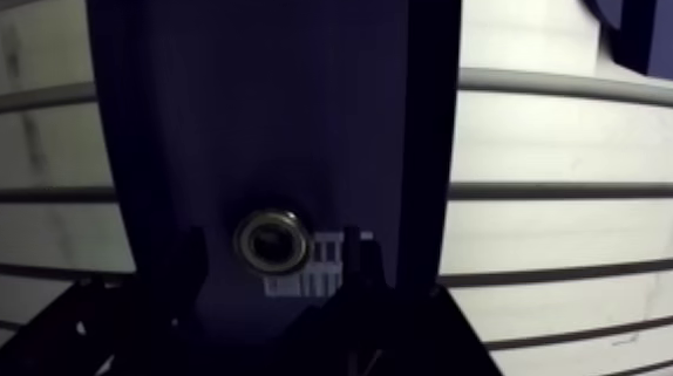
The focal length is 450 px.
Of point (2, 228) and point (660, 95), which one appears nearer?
point (660, 95)

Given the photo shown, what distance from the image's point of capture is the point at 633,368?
0.254 meters

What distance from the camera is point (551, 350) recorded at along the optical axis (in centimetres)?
24.0

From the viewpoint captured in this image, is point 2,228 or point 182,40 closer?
point 182,40

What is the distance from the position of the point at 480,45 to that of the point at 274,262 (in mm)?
123

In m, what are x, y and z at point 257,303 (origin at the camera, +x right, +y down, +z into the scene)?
(-0.039, 0.056, 0.211)

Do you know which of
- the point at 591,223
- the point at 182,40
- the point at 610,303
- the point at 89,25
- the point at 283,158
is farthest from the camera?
the point at 610,303

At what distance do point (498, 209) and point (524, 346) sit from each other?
0.102 m

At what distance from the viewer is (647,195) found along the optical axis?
7.68 inches

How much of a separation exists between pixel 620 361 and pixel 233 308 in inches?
10.12

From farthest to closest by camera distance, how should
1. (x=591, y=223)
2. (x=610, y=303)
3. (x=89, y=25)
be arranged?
(x=610, y=303)
(x=591, y=223)
(x=89, y=25)

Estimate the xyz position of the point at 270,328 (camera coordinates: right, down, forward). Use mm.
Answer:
(-34, 71, 219)

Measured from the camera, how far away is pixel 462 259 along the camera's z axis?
0.208 m

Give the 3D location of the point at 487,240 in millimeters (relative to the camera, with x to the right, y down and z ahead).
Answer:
(71, 25, 204)

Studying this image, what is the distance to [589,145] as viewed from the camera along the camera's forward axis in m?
0.181

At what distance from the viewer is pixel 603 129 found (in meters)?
0.178

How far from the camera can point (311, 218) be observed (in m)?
0.191

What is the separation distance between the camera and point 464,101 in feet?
0.573

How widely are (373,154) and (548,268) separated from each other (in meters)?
0.117

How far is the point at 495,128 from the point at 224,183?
116 millimetres

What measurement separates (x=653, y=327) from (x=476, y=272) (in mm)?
157

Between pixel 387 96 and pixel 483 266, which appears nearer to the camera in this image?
pixel 387 96

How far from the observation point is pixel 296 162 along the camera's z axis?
180 mm
